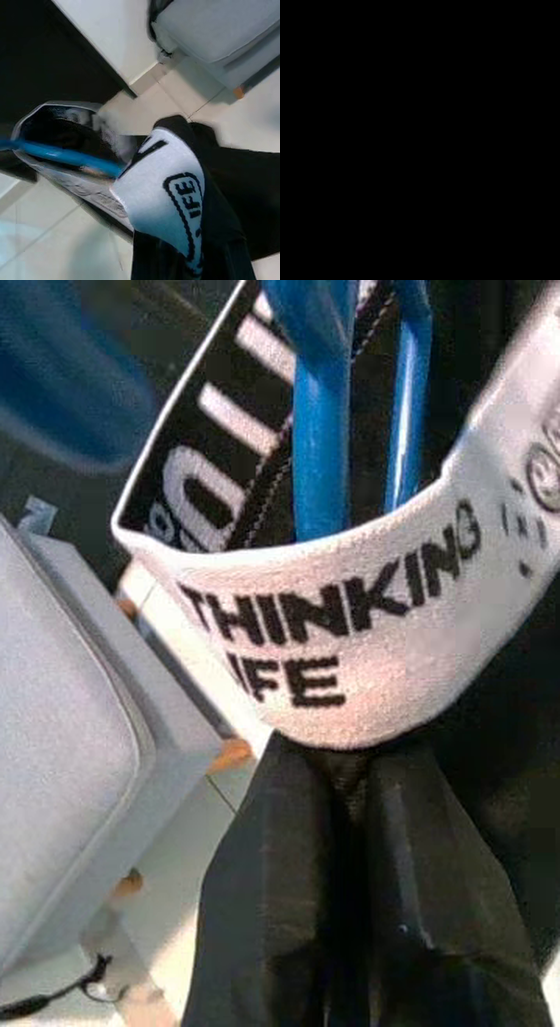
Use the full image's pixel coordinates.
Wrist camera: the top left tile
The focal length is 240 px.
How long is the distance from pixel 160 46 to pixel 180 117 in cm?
98.6

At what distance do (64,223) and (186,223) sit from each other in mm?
1138

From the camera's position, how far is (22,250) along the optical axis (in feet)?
3.72

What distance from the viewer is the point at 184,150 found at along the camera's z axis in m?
0.07

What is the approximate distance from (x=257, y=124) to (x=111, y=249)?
0.70m

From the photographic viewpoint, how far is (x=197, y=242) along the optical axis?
0.208 ft

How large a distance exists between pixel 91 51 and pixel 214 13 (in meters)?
0.53

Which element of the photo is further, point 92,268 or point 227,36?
point 92,268

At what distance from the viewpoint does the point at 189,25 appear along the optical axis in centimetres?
72.3

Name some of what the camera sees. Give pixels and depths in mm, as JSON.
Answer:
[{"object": "cloth", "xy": [191, 234], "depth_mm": 63}]

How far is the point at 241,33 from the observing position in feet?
1.99

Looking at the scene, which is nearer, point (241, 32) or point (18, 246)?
point (241, 32)

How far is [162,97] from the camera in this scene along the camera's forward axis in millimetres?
1112

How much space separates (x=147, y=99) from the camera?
3.821 ft

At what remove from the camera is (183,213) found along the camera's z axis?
62 mm

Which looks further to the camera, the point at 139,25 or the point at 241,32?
the point at 139,25

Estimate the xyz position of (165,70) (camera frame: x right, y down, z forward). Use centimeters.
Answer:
(12.5, -34.3, 115.4)

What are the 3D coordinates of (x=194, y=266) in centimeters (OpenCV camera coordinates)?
(1.5, 3.4, 6.4)
